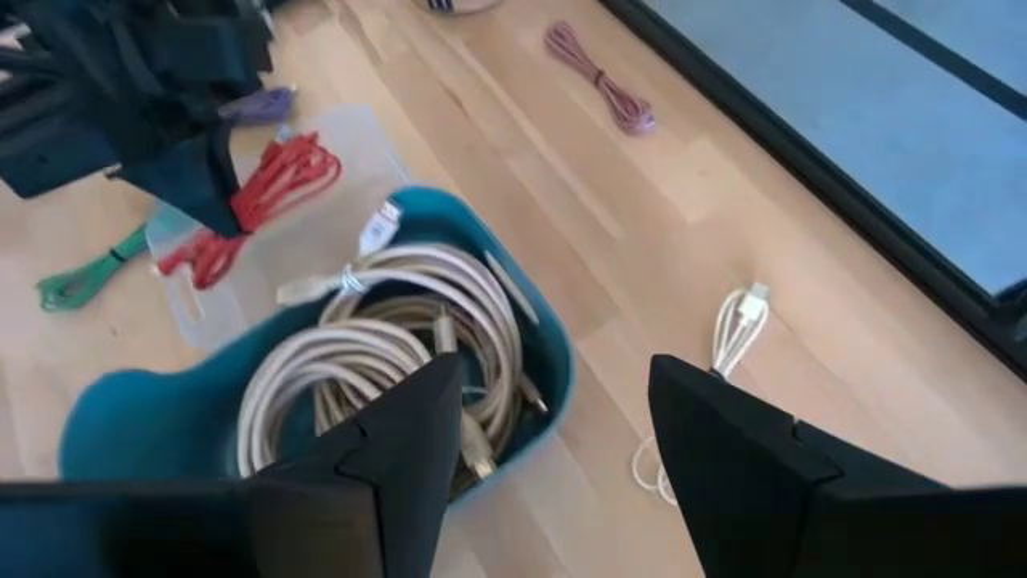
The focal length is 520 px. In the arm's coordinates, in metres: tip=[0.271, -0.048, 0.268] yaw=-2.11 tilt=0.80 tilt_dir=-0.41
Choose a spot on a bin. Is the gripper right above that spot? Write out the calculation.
Bin: at (119, 408)
Where the gripper would land: (580, 481)
Error right in the picture ≈ -0.279 m
Error up in the picture ≈ 0.036 m
Picture right, in the arm's axes = (cos(yaw), sin(yaw)) = (cos(-2.11), sin(-2.11)) = (-0.513, -0.858)
Picture up, in the arm's axes = (-sin(yaw), cos(yaw)) = (0.858, -0.513)
Move = error right × picture right + error up × picture up = -0.279 × (-0.513, -0.858) + 0.036 × (0.858, -0.513) = (0.174, 0.221) m
New position = tip + move = (0.271, -0.048) + (0.174, 0.221) = (0.445, 0.173) m
Length of the move = √(0.174² + 0.221²) = 0.281 m
Lined up (within 0.02 m)? 0.281 ≥ 0.02, so no
